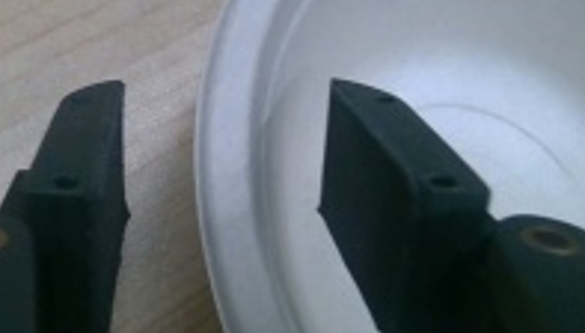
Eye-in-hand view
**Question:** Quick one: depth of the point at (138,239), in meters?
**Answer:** around 0.129 m

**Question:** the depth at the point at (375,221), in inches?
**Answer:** around 3.4 in

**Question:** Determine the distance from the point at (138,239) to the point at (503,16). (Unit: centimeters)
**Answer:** around 9.4 cm

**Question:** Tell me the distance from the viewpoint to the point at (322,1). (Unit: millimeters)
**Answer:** around 122 mm

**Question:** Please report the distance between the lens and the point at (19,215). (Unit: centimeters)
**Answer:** around 7.1 cm

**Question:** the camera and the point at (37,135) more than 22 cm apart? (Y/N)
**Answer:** N

